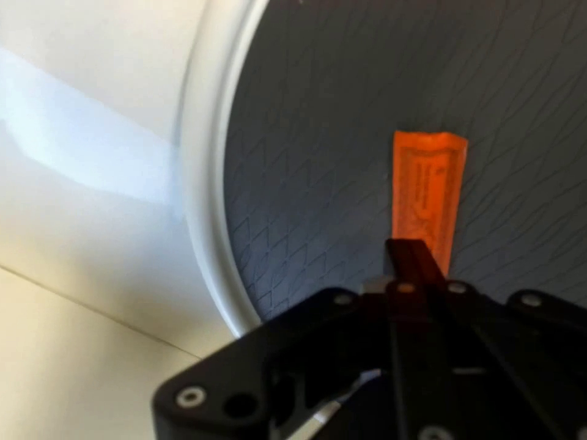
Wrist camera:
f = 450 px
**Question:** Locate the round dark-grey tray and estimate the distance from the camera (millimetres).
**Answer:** (x=203, y=153), 193 mm

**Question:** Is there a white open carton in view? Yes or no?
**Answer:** no

